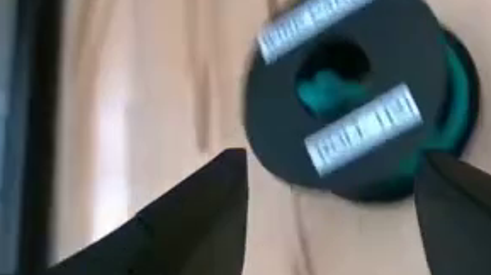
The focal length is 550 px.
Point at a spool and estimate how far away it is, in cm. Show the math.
Location: (362, 77)
Opposite edges: (270, 172), (437, 22)
Apparent size = sqrt((437 - 270)**2 + (172 - 22)**2) = 224 px
True size ~ 5.9 cm
Distance from the camera = focal length * true size / apparent size = 550 * 5.9 / 224 = 14.5 cm
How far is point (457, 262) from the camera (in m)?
0.083
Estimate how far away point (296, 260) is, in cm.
19.0
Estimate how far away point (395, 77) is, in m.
0.138
